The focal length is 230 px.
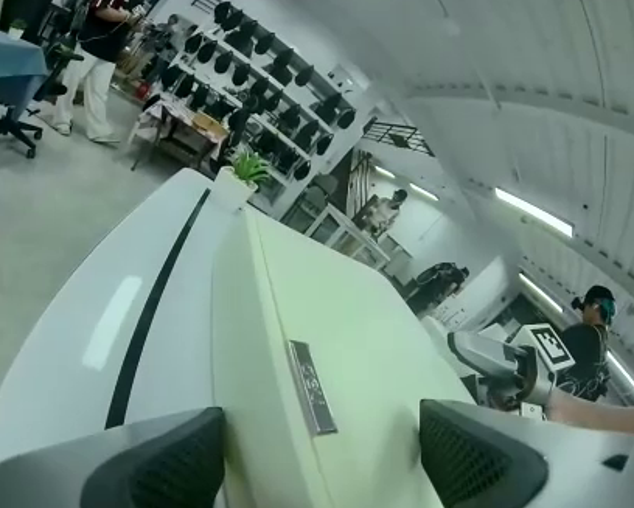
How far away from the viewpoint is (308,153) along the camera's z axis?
290.5 cm

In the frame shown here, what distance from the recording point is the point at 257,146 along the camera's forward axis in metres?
2.670

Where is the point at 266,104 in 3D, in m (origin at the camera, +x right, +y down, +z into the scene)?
(-0.548, -1.654, 2.422)

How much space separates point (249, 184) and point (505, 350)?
376mm

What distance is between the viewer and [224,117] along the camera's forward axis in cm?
240.1

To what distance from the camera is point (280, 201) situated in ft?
10.552

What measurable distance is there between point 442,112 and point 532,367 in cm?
401.7

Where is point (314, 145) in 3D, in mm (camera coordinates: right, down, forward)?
(-32, -1361, 2877)

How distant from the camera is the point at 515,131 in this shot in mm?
2114

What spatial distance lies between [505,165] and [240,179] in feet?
12.614

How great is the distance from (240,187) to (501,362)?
36.7 cm

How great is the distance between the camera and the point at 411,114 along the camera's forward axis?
11.135 feet

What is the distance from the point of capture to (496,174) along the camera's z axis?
313.8cm

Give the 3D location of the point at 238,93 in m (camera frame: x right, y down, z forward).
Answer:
(-0.848, -1.781, 2.348)

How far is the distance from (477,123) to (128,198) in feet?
12.668

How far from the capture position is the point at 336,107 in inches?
105.71

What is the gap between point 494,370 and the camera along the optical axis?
0.170 meters

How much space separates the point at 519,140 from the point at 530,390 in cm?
328.2
